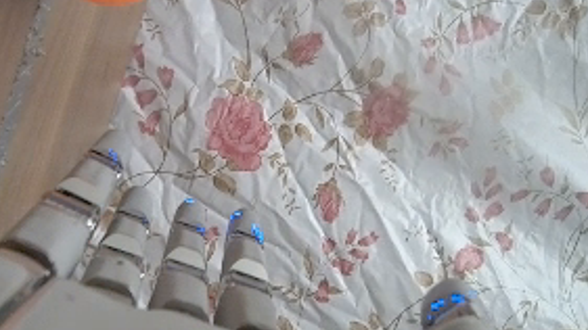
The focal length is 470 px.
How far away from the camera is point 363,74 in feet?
1.849

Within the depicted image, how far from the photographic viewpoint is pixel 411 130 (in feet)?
1.893

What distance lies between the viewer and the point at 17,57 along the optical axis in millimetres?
238

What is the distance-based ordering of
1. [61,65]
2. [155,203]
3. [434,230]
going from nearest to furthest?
[61,65], [155,203], [434,230]

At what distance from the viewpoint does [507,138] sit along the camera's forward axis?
0.595 m

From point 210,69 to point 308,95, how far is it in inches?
4.58

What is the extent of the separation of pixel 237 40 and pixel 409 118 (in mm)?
216

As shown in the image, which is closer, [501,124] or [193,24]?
[193,24]

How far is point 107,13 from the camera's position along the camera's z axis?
0.376m

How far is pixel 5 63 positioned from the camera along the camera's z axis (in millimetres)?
226

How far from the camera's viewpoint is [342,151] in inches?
22.12

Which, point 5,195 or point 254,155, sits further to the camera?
point 254,155

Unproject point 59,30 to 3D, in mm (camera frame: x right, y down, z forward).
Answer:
(-149, -78, 285)

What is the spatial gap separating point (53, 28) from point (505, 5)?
51.3 centimetres

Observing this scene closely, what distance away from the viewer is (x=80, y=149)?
403mm

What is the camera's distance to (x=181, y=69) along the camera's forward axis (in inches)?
20.47

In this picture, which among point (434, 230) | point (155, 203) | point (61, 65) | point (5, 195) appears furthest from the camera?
point (434, 230)

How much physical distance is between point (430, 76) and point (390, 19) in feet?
0.248

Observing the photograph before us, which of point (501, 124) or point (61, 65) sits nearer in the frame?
point (61, 65)

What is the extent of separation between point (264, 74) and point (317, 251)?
19.8 centimetres

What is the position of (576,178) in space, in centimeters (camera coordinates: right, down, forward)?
(33.3, 1.8, 61.2)

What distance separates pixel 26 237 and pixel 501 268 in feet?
1.945

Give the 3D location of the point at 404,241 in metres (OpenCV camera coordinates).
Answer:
(0.126, 0.084, 0.565)
